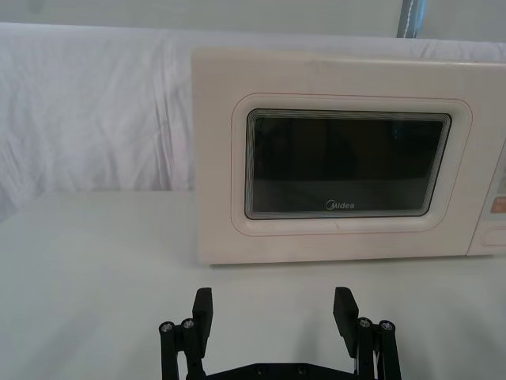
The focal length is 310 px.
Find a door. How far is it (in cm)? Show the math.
Position in the image: (348, 170)
Edge pixels: (246, 164), (439, 168)
Size in the image = sqrt((439 - 246)^2 + (168 - 164)^2) = 193 px
Real size: about 22.8 cm
Depth = focal length * real size / size in the image = 310 * 22.8 / 193 = 36.6 cm
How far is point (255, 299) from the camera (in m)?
0.349
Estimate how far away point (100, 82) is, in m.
0.609
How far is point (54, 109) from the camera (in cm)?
61.7
